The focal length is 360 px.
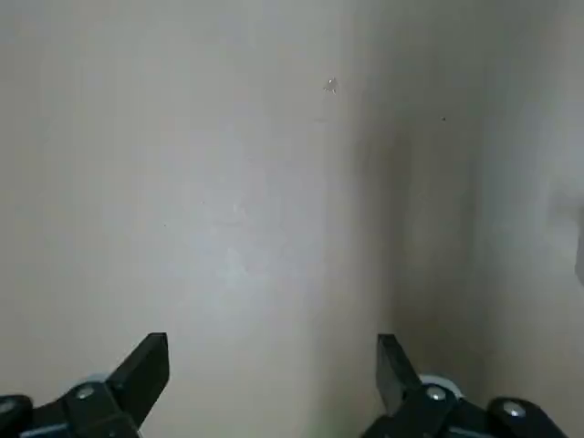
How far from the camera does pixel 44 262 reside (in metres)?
0.609

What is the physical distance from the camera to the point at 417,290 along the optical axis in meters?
0.587

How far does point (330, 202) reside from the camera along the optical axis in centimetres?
56.6

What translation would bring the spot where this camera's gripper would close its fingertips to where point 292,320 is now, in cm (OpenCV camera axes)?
(0.6, 11.6, 45.4)

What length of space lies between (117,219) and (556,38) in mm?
723

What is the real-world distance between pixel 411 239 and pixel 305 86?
292 mm

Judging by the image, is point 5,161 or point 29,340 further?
point 29,340

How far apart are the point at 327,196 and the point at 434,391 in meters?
0.476

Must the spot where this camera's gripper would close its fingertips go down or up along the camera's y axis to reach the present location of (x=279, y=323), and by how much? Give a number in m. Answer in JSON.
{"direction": "down", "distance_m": 0.121}

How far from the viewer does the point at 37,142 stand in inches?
22.33

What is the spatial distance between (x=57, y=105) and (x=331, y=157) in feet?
1.442

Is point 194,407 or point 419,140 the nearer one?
point 419,140

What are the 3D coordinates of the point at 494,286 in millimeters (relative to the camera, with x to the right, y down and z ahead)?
(330, 102, 579)

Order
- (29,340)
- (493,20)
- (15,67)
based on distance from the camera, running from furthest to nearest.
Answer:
(29,340) → (15,67) → (493,20)

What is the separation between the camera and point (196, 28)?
0.523m

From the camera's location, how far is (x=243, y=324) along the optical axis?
0.616 meters

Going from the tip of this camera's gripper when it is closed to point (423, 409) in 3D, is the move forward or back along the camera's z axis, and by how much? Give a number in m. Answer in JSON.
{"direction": "back", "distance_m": 0.066}

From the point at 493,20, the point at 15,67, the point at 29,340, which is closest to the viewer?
the point at 493,20

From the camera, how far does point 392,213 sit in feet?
1.852

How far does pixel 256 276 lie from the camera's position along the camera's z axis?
1.958ft

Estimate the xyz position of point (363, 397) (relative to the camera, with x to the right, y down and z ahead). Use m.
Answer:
(0.126, 0.311, 0.632)

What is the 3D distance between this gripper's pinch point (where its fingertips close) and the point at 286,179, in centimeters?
42.3

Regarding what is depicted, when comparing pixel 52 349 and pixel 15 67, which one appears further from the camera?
pixel 52 349

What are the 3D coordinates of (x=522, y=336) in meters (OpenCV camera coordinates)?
(0.387, 0.190, 0.593)

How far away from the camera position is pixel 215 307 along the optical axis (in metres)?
0.611

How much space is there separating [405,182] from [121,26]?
49.3 cm

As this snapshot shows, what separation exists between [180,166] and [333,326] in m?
0.368
